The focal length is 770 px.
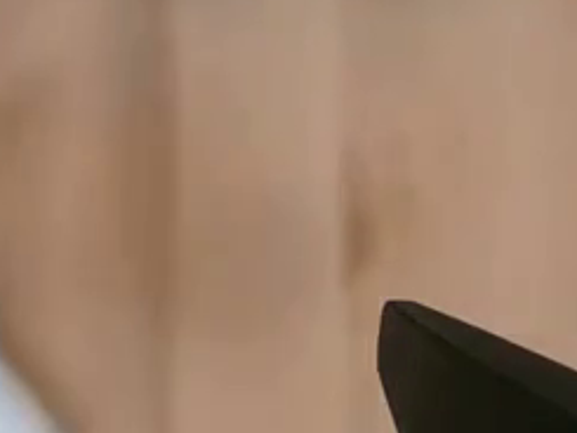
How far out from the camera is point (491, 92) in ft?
0.664

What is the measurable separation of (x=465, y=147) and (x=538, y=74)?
0.081 ft

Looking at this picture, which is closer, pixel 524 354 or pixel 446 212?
pixel 524 354

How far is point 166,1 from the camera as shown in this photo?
189mm

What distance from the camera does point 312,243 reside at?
0.199 metres

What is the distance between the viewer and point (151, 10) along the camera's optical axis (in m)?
0.189

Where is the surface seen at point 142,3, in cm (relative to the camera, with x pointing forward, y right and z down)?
(18.8, -3.7, -5.4)

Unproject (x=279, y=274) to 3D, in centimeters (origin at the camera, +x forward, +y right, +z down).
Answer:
(19.9, -0.3, 1.5)

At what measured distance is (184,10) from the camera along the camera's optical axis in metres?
0.190

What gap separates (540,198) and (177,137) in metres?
0.091

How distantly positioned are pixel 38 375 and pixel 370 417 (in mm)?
86

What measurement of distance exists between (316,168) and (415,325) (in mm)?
97

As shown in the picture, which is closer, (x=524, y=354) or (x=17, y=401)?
(x=524, y=354)

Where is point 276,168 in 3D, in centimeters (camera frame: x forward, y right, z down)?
(19.6, -0.4, -1.2)

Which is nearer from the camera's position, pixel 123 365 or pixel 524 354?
pixel 524 354

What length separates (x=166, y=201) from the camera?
0.193 meters

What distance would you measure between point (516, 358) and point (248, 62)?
11.9 cm

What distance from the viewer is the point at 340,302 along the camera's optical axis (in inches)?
7.93

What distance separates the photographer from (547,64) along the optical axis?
0.204m

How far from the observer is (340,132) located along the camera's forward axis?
0.198 meters

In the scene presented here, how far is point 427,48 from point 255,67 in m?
0.042
